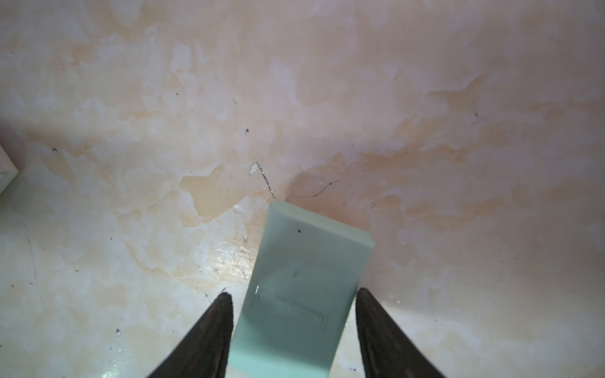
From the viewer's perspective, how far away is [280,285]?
3.87 inches

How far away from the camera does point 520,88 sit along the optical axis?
10.8 centimetres

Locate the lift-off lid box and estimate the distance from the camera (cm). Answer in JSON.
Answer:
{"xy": [307, 262], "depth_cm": 9.7}

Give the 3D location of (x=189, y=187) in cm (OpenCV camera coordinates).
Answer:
(-6.7, 0.4, 13.5)

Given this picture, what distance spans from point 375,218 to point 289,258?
5.5 centimetres

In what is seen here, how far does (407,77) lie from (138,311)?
21.7cm

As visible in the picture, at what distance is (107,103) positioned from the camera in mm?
140

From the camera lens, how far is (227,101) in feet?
0.423

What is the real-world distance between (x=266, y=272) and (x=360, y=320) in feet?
0.150

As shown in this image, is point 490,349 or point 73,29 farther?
point 73,29

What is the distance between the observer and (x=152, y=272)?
0.464 feet

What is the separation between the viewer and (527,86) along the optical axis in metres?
0.107

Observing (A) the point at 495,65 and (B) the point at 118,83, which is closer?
(A) the point at 495,65

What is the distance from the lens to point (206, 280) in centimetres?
13.6

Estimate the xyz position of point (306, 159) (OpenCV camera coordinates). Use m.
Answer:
(0.007, -0.012, 0.124)

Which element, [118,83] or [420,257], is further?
[118,83]

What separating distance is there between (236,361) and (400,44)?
0.569 feet

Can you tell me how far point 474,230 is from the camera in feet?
0.373
